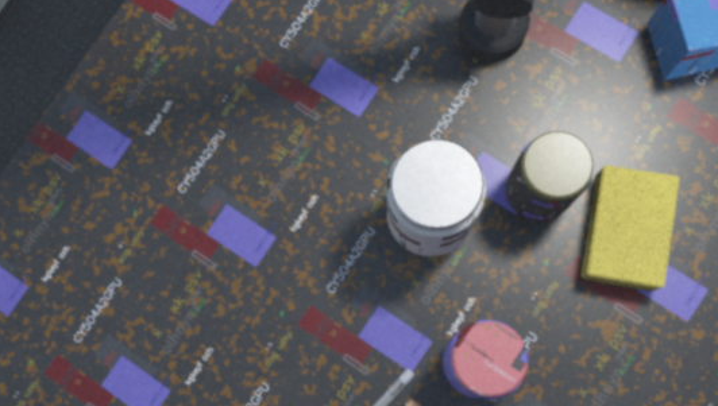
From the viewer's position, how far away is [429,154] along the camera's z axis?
0.750 m

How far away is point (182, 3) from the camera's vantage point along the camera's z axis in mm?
938

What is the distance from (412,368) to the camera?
0.850 metres

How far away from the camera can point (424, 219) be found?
0.739 meters

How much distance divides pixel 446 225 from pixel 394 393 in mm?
195

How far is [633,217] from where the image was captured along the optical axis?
837 millimetres

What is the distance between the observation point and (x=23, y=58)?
1864 mm

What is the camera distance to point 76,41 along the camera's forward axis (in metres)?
1.868

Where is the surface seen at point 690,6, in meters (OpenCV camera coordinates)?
(0.301, -0.179, 0.835)

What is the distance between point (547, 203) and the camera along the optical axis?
791 mm

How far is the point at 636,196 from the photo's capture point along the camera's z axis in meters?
0.841

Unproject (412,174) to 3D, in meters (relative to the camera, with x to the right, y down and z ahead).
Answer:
(0.045, -0.024, 0.747)

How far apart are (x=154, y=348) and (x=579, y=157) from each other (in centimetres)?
44.6

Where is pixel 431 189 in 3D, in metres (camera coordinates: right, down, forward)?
(0.060, -0.011, 0.744)
